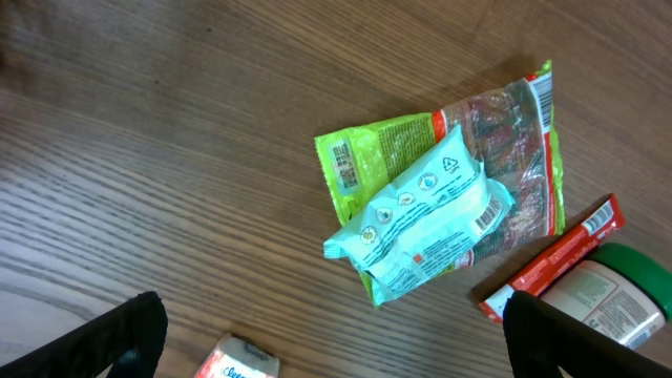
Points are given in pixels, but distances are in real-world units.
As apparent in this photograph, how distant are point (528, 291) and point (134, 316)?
30.4 cm

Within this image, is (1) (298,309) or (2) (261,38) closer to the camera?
(2) (261,38)

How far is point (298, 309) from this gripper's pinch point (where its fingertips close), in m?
0.191

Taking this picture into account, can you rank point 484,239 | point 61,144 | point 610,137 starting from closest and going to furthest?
point 61,144 → point 484,239 → point 610,137

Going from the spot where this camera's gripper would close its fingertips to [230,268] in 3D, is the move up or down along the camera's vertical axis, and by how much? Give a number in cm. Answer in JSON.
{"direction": "down", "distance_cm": 2.5}

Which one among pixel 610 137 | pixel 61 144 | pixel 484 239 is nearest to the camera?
pixel 61 144

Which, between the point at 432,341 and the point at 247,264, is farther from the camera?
the point at 432,341

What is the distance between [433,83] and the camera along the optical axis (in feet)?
0.799

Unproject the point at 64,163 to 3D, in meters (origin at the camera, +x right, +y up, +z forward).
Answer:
(-0.174, 0.017, 0.216)

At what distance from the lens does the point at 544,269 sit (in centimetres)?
29.0

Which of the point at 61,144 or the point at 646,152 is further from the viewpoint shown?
the point at 646,152

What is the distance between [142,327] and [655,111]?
387 mm

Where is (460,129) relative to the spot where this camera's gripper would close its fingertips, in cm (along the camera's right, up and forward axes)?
(7.8, 7.2, 11.8)

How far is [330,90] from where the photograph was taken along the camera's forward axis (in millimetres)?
232

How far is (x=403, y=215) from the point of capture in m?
0.232

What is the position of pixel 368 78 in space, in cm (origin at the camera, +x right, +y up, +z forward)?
(2.1, 7.7, 23.5)

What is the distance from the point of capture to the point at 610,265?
276 millimetres

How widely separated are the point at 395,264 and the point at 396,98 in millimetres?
116

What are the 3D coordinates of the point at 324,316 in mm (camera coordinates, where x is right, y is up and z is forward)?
(-10, -104, 280)

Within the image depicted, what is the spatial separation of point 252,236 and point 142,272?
0.082 metres

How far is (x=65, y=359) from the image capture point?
2.45 inches

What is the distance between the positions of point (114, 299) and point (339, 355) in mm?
182

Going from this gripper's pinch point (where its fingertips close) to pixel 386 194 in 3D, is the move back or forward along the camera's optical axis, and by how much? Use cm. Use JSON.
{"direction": "forward", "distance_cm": 13.0}

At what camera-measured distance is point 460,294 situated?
0.977ft

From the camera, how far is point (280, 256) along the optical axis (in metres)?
0.258

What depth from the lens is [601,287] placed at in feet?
0.883

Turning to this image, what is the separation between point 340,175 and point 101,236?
6.69 inches
